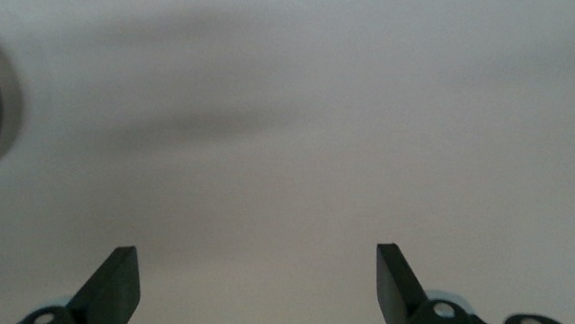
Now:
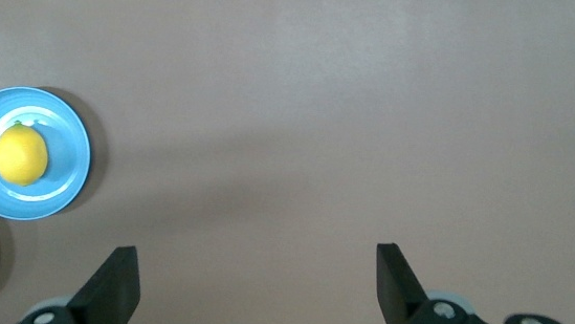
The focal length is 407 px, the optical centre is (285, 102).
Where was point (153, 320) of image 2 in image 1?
hidden
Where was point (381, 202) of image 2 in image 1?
[397, 148]
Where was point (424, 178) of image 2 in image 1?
[455, 117]
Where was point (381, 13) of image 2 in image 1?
out of view
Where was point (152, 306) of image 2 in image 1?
hidden
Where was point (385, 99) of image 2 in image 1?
[413, 11]
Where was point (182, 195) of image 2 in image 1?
[134, 146]
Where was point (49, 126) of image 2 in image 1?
out of view
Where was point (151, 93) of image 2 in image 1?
[71, 6]
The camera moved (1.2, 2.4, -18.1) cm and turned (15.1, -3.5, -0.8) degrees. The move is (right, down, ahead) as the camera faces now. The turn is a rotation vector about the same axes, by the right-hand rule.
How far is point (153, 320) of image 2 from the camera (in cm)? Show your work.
Same point in image 1: hidden, so can't triangulate
Estimated depth: about 62.9 cm
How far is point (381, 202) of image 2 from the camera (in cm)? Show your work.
Same point in image 1: (397, 148)
Lens distortion: small
Without the rotation = (397, 148) rotated by (-15.1, 3.5, 0.8) degrees = (432, 267)
Parallax in y = 267 - 202 = 65 px
Pixels from centre = 267 - 102 = 165 px
Depth = (focal length * move down - pixels from centre * move ahead) / parallax = (407 * 2.4 - 165 * (-18.1)) / 65 = (976.8 - (-2986.5)) / 65 = 3963.3 / 65 = 61.0 cm
